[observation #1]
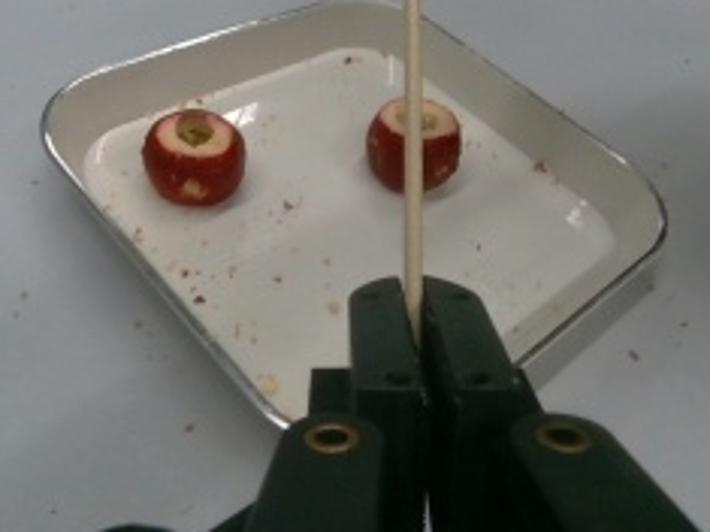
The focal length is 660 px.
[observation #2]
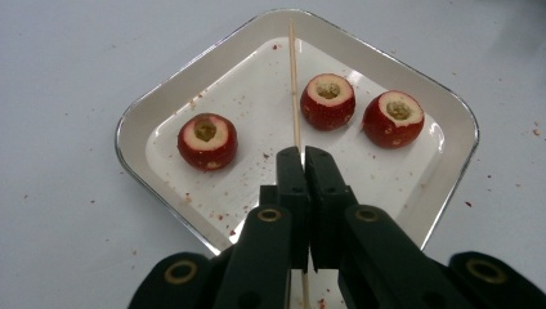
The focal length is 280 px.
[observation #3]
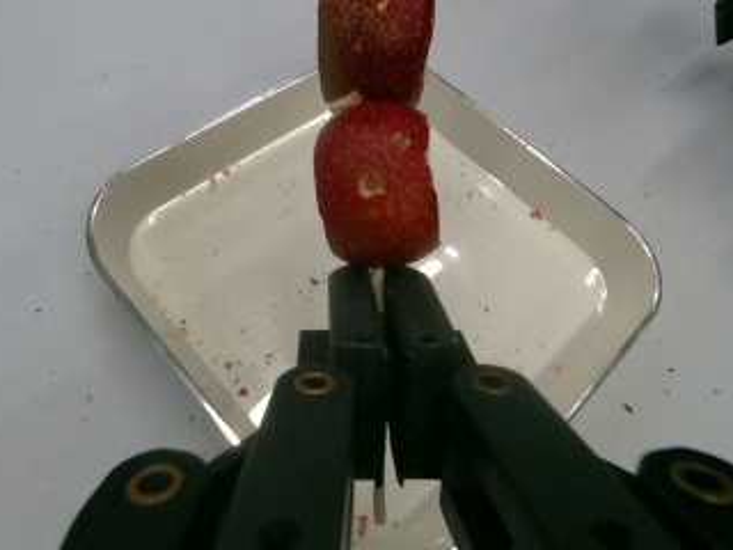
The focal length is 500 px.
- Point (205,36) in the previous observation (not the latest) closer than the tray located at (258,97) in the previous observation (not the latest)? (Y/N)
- N.
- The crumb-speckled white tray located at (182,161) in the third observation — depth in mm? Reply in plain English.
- Maybe 171 mm.
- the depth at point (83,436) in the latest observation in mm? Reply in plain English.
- It's about 134 mm away.
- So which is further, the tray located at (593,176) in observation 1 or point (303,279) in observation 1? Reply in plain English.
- Looks like the tray located at (593,176) in observation 1.
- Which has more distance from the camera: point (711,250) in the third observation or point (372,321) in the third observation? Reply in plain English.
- Point (711,250) in the third observation is more distant.
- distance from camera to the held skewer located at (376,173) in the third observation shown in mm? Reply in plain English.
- Roughly 80 mm from the viewpoint.
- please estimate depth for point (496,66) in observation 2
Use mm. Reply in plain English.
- Estimated at 202 mm.
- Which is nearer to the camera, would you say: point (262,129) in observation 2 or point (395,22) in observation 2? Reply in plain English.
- Looks like point (262,129) in observation 2.
